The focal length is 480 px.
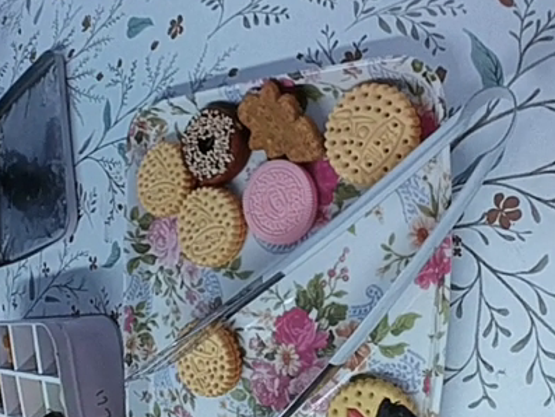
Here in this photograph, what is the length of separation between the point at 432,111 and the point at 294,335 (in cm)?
13.3

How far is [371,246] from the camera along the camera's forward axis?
0.23 meters

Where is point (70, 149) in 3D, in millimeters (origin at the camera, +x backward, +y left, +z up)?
(-383, 178, 51)

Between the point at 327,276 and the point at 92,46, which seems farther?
the point at 92,46

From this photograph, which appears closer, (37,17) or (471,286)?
(471,286)

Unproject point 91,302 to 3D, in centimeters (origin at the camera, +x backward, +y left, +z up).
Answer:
(-36.1, 14.9, -7.8)

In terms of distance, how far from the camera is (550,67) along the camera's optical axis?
0.18 metres

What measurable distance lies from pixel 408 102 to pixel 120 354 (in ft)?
0.88

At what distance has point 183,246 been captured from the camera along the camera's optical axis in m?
0.28

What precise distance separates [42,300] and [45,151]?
0.14 m

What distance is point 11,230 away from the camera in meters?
0.44

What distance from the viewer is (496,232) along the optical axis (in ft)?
0.64

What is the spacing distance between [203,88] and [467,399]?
0.23m

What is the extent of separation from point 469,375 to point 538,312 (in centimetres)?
4.2

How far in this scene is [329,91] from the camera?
0.23 m

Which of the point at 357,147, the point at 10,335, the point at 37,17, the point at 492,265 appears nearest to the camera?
the point at 492,265

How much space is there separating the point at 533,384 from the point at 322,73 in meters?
0.18

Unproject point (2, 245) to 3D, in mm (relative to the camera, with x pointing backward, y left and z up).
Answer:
(-464, 302, -43)

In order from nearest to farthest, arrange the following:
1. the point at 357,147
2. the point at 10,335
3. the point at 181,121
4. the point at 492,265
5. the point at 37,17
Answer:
1. the point at 492,265
2. the point at 357,147
3. the point at 181,121
4. the point at 10,335
5. the point at 37,17

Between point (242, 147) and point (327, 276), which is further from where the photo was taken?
point (242, 147)

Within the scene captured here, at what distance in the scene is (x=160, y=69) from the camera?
31.9 cm

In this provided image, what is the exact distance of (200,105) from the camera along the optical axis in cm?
28.1

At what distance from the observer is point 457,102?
0.674 feet
